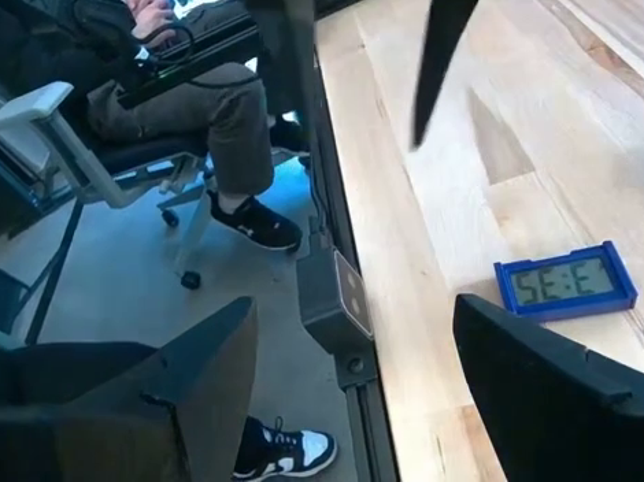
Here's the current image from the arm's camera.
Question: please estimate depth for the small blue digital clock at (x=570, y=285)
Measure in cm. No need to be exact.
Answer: 23

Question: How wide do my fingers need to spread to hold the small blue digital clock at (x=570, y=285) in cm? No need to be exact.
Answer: 3

